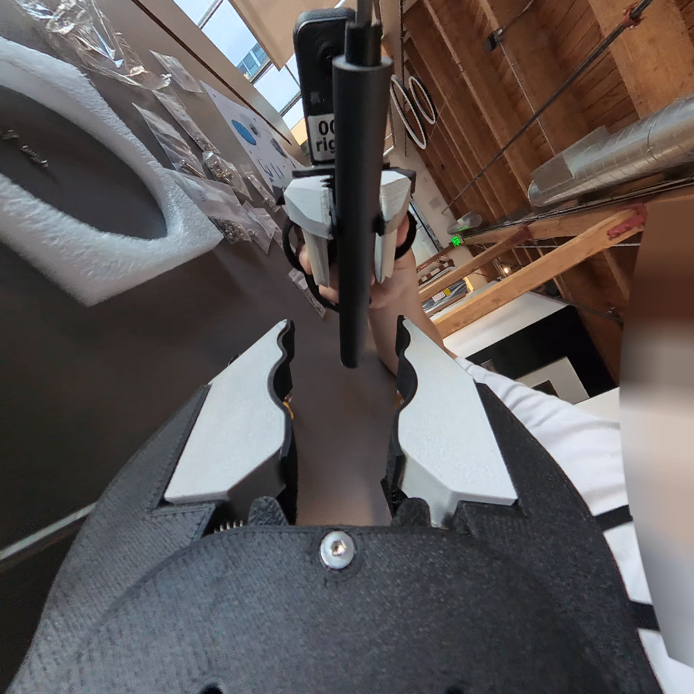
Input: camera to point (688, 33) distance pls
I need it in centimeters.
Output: It's 190 centimeters away.
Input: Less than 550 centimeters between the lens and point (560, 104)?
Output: yes
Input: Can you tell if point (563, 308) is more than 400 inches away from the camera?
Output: no
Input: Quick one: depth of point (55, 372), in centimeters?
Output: It's 10 centimeters away.
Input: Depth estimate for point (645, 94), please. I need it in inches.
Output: About 80 inches.
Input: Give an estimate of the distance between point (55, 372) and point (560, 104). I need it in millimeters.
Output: Estimated: 4581 millimeters.
